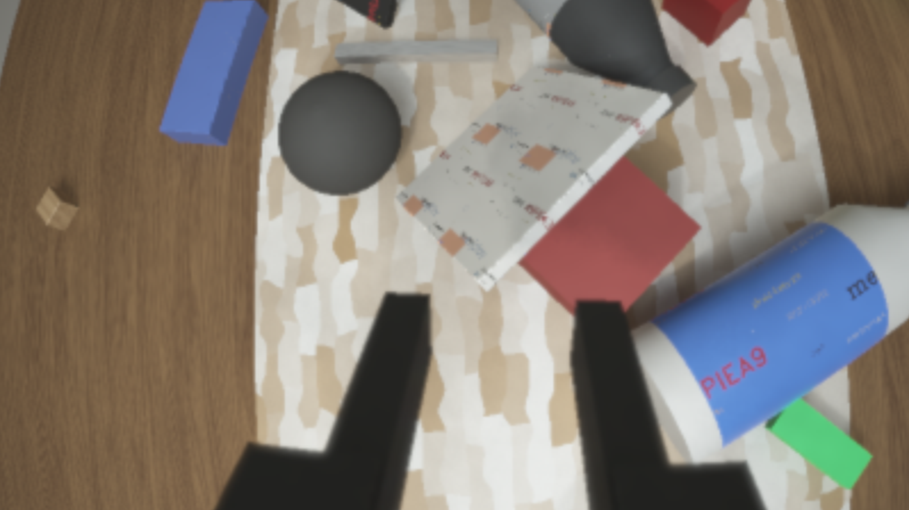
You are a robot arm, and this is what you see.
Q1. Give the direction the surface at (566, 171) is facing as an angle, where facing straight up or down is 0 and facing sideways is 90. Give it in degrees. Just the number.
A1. 44

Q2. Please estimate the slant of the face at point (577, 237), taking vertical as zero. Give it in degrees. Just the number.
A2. 90

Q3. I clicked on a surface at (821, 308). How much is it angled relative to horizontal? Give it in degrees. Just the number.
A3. 2

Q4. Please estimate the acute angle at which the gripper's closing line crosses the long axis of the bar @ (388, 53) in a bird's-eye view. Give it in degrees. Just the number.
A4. 2

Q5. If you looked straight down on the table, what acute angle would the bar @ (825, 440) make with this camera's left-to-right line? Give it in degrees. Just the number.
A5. 39

